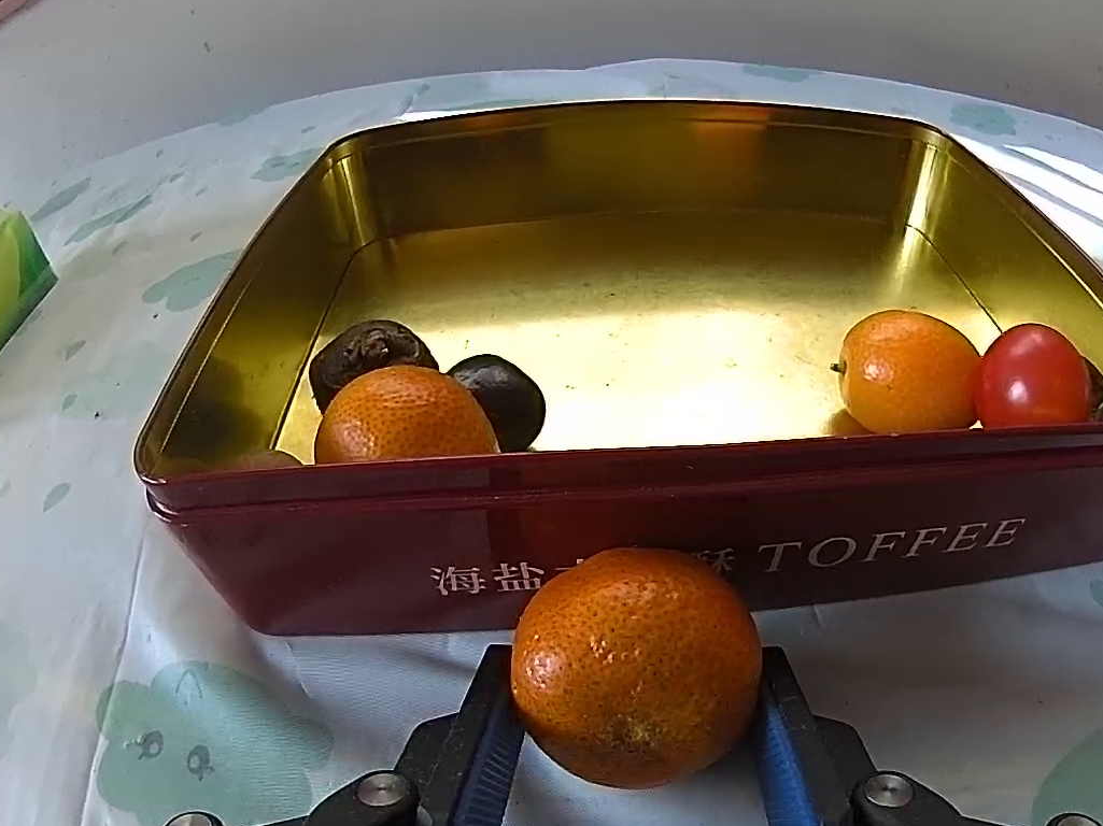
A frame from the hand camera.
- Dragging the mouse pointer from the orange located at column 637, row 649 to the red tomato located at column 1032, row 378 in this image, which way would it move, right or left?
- Right.
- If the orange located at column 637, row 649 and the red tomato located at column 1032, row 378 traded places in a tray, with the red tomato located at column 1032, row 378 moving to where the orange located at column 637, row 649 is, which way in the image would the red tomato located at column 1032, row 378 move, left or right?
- Left.
